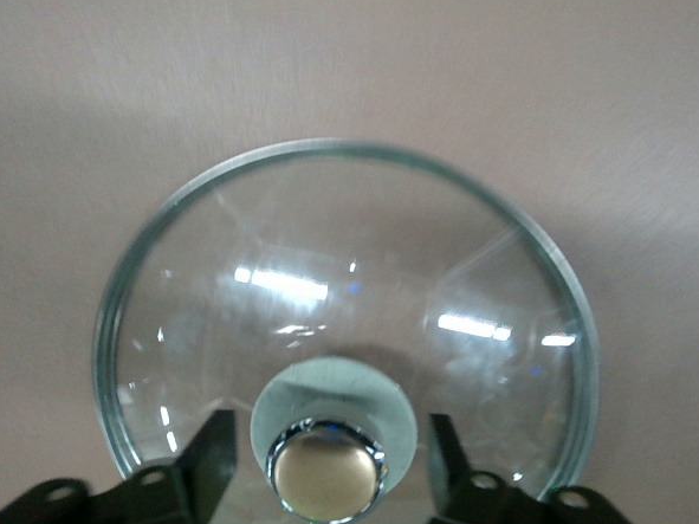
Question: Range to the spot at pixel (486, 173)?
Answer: 20.1 cm

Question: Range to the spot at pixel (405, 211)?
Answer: 20.5 cm

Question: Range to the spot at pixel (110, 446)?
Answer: 23.2 cm

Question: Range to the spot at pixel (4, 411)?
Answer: 24.1 cm

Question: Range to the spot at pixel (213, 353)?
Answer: 22.4 cm

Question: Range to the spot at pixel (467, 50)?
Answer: 19.3 cm

